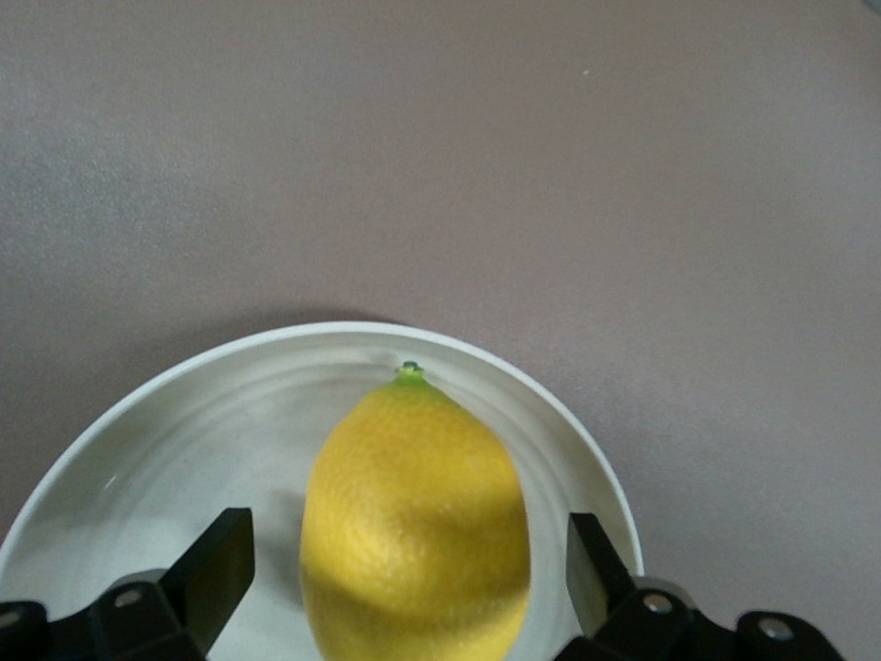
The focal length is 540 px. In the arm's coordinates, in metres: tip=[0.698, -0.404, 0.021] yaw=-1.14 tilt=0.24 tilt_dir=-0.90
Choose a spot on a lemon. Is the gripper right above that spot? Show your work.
Lemon: at (413, 532)
Going straight down, the gripper lands at: (411, 538)
Gap right in the picture ≈ -0.006 m
Gap up in the picture ≈ 0.018 m
Picture right, in the arm's axes = (cos(yaw), sin(yaw)) = (cos(-1.14), sin(-1.14)) = (0.418, -0.909)
Picture up, in the arm's axes = (-sin(yaw), cos(yaw)) = (0.909, 0.418)
Move = gap right × picture right + gap up × picture up = -0.006 × (0.418, -0.909) + 0.018 × (0.909, 0.418) = (0.014, 0.013) m
New position = tip + move = (0.698, -0.404) + (0.014, 0.013) = (0.712, -0.391) m
Length of the move = √(0.014² + 0.013²) = 0.019 m
Lined up (within 0.02 m)? 0.019 < 0.02, so yes
